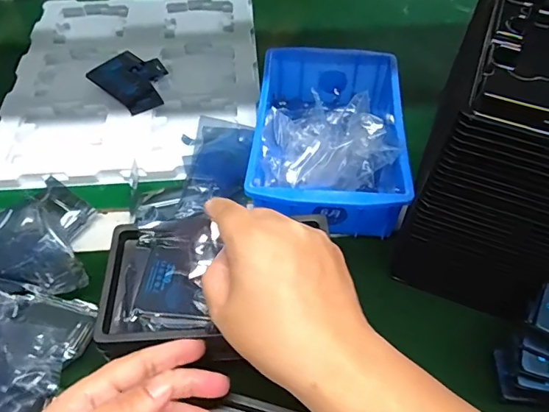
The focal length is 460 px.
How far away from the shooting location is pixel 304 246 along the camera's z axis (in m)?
0.236

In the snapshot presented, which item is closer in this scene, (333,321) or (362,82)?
(333,321)

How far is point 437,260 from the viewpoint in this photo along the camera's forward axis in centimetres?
35.7

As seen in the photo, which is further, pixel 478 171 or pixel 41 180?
pixel 41 180

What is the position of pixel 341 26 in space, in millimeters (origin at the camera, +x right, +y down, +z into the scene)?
(95, -254, 647)

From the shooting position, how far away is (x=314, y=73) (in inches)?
19.35

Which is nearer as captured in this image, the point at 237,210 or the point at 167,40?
the point at 237,210

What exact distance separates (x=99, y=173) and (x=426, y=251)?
0.309m

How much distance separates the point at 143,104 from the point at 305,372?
369 mm

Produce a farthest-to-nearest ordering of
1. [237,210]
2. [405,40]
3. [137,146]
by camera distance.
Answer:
1. [405,40]
2. [137,146]
3. [237,210]

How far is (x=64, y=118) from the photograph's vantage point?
0.500m

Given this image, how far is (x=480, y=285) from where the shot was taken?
0.344 metres

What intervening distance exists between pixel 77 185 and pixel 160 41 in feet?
0.771

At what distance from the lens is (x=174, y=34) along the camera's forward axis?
23.41 inches

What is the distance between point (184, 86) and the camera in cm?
54.4

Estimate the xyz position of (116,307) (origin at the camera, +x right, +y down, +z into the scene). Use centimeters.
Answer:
(-10.6, 6.8, 30.6)

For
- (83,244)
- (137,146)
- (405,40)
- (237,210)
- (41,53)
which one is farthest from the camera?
(405,40)

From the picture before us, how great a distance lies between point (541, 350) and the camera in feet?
0.953

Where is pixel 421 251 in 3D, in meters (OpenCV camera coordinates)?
(0.118, 0.037, 0.366)

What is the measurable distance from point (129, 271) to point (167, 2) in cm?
45.3

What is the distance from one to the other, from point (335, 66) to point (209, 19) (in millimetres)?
228

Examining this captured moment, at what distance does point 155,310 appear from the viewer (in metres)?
0.311

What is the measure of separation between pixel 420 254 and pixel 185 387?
0.207 meters
